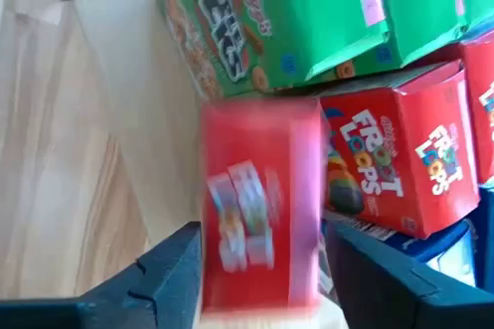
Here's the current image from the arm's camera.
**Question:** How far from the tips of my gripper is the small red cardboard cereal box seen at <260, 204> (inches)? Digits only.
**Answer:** 0.6

